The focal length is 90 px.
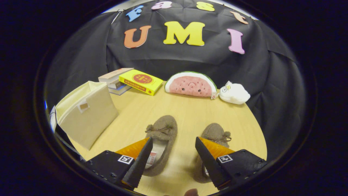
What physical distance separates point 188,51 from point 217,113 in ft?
1.959

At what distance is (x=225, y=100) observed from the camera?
46.7 centimetres

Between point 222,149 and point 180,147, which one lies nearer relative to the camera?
point 222,149

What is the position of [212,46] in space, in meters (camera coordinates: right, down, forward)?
(0.298, -0.501, 0.552)

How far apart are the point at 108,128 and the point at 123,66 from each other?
2.742 feet

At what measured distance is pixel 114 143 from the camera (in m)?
0.188

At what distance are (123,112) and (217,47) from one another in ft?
2.720

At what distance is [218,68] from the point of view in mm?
651

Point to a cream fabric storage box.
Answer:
(87, 113)

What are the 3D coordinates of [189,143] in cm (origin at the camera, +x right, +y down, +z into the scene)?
(3.9, 15.3, 23.5)

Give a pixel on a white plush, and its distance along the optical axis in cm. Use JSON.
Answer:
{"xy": [234, 93], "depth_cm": 41.3}

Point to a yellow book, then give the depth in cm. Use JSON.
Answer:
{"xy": [141, 81], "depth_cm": 49.4}

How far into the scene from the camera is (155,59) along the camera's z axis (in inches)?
27.67

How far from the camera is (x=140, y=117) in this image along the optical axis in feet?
1.039

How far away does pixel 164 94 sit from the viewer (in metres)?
0.518

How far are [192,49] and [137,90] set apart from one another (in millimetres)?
571

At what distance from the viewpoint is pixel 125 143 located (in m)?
0.201

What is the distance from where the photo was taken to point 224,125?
31.0 centimetres

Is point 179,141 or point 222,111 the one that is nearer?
point 179,141

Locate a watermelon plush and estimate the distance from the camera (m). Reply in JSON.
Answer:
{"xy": [191, 84], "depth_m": 0.464}

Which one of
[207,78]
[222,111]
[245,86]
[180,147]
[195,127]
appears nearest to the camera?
[180,147]
